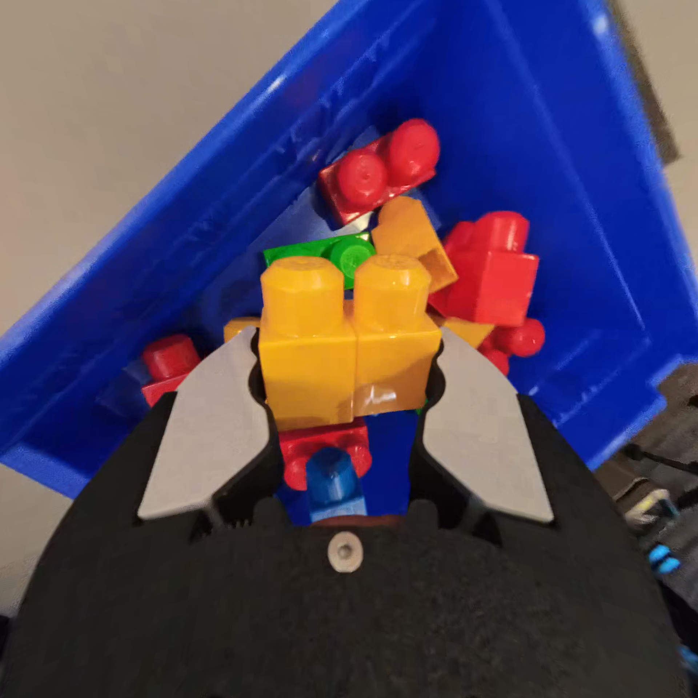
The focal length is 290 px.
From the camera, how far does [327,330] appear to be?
0.094 meters

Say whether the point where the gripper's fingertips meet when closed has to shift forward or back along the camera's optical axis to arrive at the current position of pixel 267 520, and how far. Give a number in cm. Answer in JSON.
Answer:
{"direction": "back", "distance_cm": 8.7}

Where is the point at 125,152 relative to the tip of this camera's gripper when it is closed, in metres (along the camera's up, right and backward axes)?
(0.097, -0.120, -0.015)

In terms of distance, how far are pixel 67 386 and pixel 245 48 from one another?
0.194 m

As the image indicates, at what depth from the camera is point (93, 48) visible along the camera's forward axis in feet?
0.475

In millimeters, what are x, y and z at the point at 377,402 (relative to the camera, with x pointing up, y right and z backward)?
(-21, 11, -116)

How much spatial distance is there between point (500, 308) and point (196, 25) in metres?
0.215

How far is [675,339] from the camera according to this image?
0.154 meters

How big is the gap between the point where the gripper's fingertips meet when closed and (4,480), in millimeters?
247

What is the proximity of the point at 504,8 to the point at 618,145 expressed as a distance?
0.216 ft

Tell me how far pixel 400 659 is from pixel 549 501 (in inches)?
1.66

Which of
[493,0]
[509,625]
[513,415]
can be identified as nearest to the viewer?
[509,625]

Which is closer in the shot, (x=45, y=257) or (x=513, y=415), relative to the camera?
(x=513, y=415)

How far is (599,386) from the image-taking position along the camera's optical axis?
17.1cm

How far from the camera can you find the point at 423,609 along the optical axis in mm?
43

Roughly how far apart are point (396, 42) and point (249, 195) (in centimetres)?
8.1

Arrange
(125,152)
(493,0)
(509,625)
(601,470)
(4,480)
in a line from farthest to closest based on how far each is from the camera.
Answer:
(601,470)
(4,480)
(125,152)
(493,0)
(509,625)

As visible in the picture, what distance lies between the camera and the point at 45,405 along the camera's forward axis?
0.131 m

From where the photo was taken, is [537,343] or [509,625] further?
[537,343]

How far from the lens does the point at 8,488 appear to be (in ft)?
0.629

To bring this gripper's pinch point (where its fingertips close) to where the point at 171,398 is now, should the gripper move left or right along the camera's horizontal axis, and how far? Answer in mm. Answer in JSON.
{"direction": "left", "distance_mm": 51}

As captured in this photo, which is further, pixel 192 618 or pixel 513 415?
pixel 513 415

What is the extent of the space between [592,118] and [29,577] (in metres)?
0.424

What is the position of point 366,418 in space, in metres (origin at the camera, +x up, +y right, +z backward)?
(-0.055, 0.014, -0.235)

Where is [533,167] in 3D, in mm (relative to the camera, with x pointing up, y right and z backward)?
(89, 90, -143)

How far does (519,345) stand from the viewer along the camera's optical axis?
194mm

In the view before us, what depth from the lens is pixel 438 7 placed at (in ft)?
0.375
